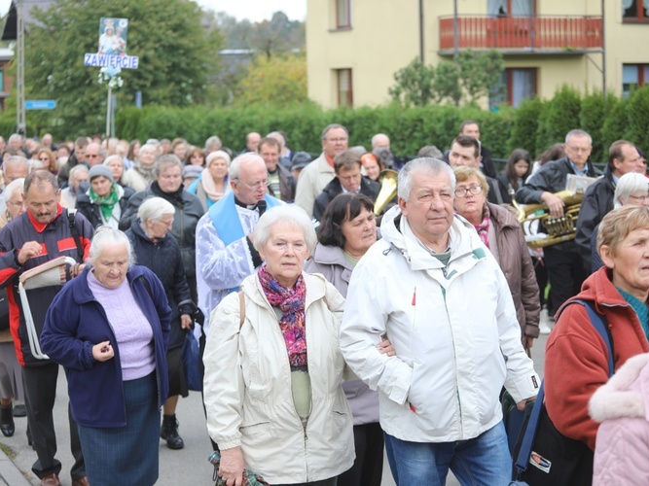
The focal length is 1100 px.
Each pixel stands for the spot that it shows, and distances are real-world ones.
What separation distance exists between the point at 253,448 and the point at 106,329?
160 centimetres

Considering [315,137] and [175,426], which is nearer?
[175,426]

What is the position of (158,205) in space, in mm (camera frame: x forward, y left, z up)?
(8034, 1212, 273)

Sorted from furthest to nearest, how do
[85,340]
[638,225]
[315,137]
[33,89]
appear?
1. [33,89]
2. [315,137]
3. [85,340]
4. [638,225]

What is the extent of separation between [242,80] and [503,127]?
4384cm

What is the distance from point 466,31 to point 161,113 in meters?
11.2

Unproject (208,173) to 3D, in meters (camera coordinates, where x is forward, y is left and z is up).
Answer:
(11.76, 1.23, 0.74)

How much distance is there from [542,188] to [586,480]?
691 centimetres

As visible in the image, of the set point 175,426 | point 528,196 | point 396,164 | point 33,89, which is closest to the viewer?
point 175,426

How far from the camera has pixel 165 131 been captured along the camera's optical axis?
128ft

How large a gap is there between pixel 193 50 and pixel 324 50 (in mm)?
11095

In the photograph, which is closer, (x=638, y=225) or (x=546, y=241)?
(x=638, y=225)

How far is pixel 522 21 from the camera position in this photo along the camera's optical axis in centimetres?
3732

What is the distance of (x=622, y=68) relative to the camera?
38.2 metres

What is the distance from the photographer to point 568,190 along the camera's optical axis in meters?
10.5

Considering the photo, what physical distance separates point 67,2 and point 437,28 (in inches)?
804

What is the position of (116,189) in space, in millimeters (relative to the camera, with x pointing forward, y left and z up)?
(11511, 2172, 563)

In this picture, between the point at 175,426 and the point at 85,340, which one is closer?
the point at 85,340

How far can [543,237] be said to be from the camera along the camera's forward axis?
35.1 feet

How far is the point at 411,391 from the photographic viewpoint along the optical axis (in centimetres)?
469

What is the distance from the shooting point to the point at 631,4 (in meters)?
38.2

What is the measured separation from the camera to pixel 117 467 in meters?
6.19

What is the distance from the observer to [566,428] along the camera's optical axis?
4.11 meters
